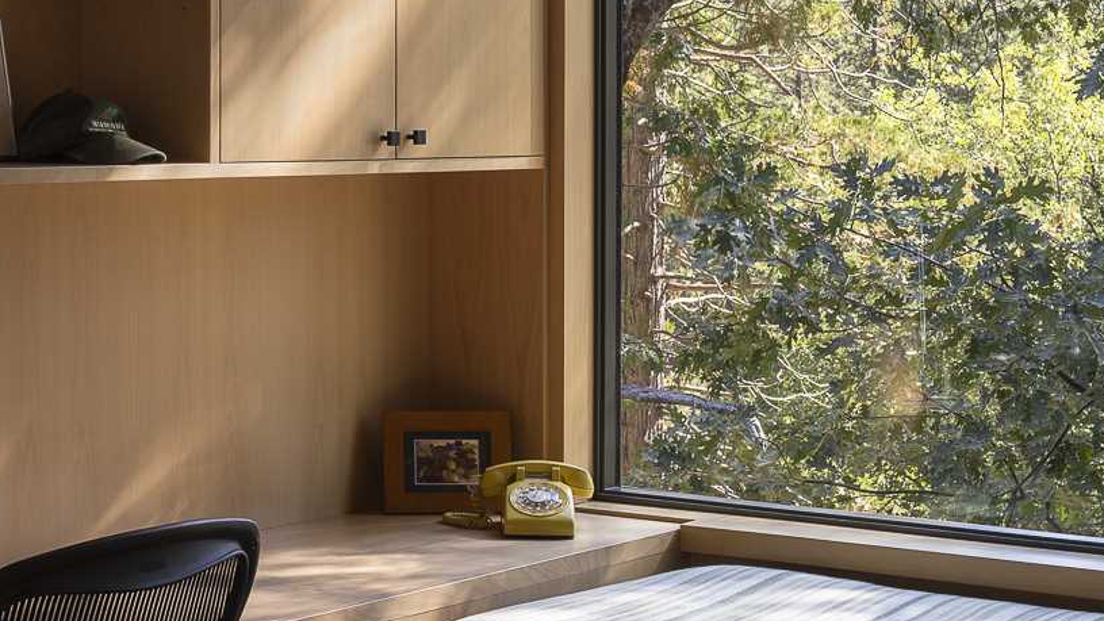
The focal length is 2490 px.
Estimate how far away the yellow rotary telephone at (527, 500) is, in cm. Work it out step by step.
Opposite edges: (444, 514), (574, 535)
True size across the view ≈ 23.8 cm
Size in the image = √((574 - 444)² + (535 - 514)²) = 132 px
Depth = focal length · true size / size in the image = 2490 · 23.8 / 132 = 449.0 cm
